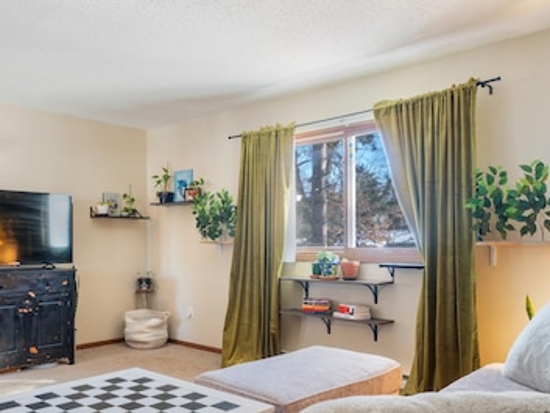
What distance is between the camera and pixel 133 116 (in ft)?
17.1

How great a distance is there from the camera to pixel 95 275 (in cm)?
514

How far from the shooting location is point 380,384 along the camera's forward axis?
272cm

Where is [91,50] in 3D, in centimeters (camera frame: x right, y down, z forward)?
(-126, -106, 341)

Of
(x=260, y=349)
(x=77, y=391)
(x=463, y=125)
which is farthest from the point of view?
(x=260, y=349)

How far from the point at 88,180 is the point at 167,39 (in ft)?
7.83

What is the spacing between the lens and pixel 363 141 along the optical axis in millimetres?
4281

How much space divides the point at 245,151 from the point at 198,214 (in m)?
0.74

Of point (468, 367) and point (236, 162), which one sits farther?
point (236, 162)

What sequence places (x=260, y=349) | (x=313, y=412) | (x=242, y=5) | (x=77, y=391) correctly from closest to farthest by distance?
(x=313, y=412) → (x=77, y=391) → (x=242, y=5) → (x=260, y=349)

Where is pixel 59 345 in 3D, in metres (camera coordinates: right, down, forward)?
(-1.91, 1.23, 4.26)

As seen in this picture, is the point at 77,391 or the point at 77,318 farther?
the point at 77,318

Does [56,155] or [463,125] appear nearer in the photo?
[463,125]

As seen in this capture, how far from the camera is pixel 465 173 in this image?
3518mm

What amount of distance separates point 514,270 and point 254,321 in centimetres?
203

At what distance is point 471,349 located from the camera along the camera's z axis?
3.37m

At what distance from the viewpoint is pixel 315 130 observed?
4.51m

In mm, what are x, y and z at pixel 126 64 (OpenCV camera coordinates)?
(-1094, -1039, 3711)

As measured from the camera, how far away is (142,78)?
404 centimetres

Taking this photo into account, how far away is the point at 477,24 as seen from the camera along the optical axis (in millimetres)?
3344

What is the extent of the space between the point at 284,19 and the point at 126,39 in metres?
1.01

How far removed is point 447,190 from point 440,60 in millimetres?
986

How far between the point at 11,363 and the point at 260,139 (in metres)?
2.88
